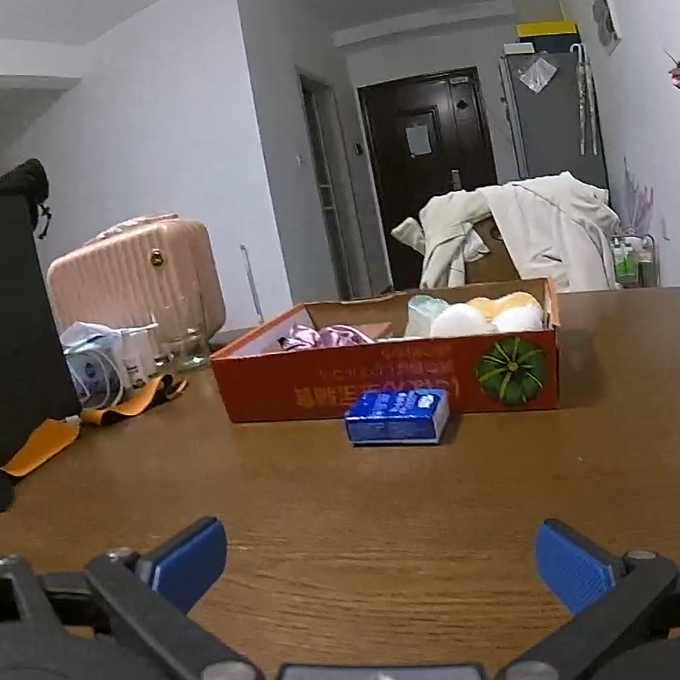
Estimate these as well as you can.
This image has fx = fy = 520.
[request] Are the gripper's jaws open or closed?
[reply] They are wide open.
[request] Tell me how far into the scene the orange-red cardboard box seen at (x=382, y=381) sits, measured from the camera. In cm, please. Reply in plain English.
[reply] The orange-red cardboard box seen at (x=382, y=381) has a depth from the camera of 44.8 cm.
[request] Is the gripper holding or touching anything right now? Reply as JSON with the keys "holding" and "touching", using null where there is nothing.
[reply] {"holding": null, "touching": null}
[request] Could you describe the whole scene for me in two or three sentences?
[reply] A brown wooden table holds an open red cardboard box with assorted items inside, and a small blue packet sits in front of it. To the left are a pink ribbed suitcase, some glassware and an orange strap. Behind the table, pale clothing is draped over a chair, with a dark door and a tall grey cabinet or fridge further back.
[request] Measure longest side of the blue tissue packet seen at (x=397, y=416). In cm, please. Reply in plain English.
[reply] The span of the blue tissue packet seen at (x=397, y=416) along its longest direction is 8.4 cm.
